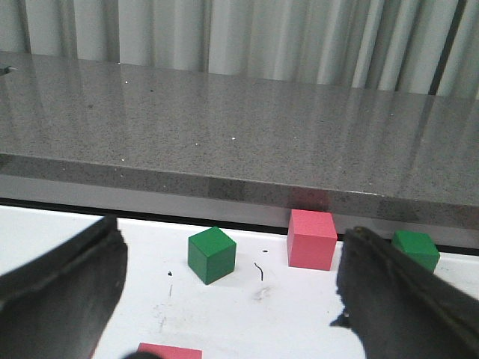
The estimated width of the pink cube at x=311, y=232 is 2.7 inches.
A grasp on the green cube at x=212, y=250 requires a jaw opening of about 2.9 inches.
